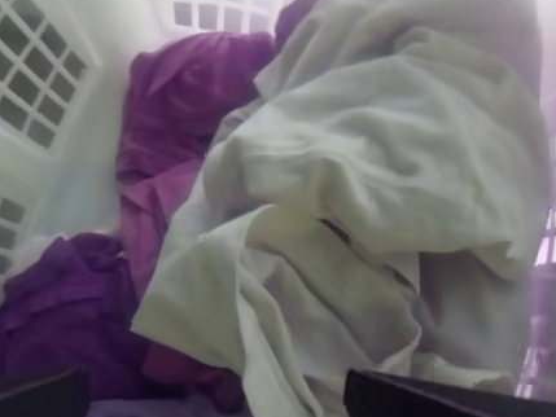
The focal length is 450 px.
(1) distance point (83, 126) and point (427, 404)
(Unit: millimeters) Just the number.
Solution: 329
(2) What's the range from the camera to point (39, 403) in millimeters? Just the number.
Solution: 73
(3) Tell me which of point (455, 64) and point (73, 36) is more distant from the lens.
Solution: point (73, 36)
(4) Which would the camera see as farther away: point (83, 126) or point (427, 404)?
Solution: point (83, 126)
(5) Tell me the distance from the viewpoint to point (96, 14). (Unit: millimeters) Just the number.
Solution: 297
